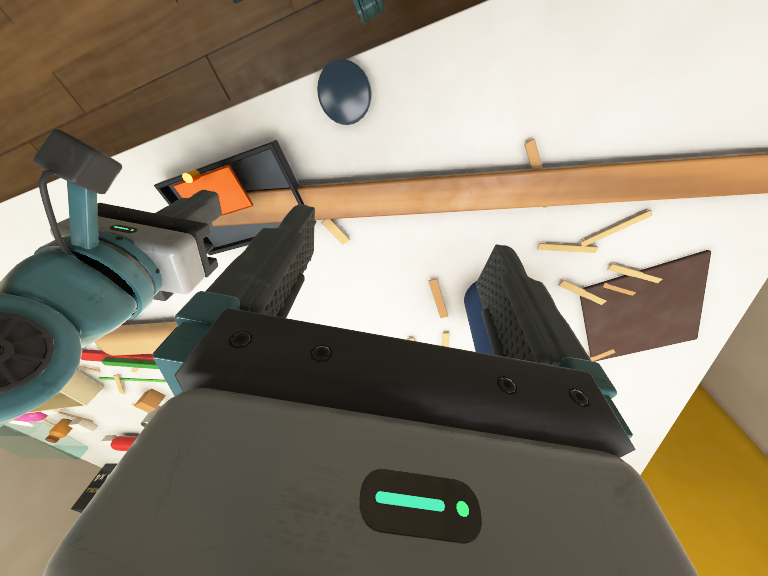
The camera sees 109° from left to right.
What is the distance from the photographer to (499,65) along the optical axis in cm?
30.9

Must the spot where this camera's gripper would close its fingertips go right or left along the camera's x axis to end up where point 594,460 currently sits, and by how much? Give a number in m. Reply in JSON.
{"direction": "right", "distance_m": 0.031}

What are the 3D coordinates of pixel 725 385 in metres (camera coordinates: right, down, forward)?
(1.864, 0.532, 1.511)

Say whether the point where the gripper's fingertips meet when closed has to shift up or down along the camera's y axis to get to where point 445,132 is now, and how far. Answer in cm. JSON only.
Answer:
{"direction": "up", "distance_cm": 17.7}

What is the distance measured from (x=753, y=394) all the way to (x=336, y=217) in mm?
2218

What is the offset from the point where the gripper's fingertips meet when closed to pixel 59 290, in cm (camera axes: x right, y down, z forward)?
(-20.4, 2.3, 1.4)

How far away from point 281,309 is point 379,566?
0.091 meters

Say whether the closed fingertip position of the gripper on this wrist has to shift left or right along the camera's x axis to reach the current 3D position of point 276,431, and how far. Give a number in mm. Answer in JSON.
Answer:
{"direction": "left", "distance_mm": 28}

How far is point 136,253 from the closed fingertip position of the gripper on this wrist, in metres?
0.203

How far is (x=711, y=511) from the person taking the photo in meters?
1.280

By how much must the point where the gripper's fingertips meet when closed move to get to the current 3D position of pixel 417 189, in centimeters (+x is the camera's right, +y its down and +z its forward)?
(3.6, -11.3, 22.6)

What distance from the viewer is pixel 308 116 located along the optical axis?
35.3 centimetres

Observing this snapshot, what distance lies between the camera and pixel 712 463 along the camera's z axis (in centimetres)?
139.9

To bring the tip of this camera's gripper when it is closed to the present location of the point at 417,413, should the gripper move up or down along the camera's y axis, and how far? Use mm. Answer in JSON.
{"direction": "down", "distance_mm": 47}

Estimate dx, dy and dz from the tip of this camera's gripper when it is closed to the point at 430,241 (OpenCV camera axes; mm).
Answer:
(66, -54, 299)

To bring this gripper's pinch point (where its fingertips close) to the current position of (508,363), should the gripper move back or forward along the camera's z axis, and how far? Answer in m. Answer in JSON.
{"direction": "back", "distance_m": 0.082}

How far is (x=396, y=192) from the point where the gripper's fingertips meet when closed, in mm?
255

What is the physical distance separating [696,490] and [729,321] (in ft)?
5.006

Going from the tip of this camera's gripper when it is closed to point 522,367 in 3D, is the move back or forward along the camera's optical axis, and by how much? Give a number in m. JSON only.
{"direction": "back", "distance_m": 0.082}

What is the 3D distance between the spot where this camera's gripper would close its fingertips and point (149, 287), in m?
0.200
